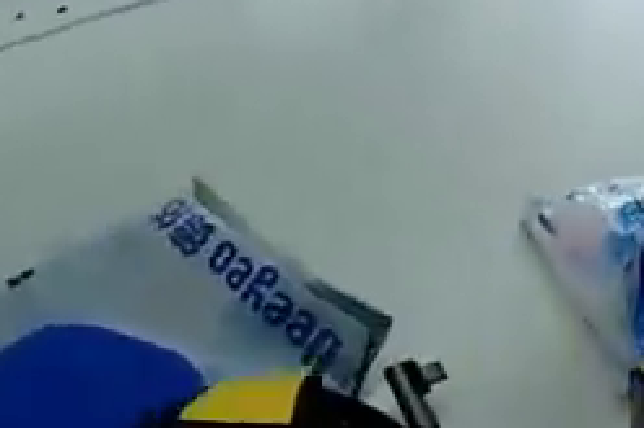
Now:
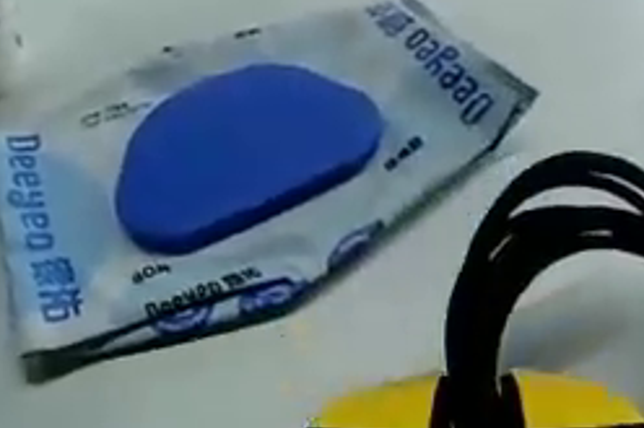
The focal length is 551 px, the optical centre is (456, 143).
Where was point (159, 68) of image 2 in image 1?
out of view
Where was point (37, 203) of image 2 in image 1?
out of view
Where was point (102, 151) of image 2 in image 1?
out of view
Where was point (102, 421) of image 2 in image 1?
out of view
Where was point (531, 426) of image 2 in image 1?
on the gripper
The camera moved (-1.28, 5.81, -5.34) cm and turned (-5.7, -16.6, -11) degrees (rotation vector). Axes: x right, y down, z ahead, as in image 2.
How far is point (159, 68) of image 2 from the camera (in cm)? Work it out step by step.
Match in image 1: out of view, so can't triangulate
Depth by eye ≈ 22.0 cm
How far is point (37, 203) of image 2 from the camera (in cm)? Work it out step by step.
Match in image 1: out of view, so can't triangulate
Depth by eye ≈ 16.2 cm
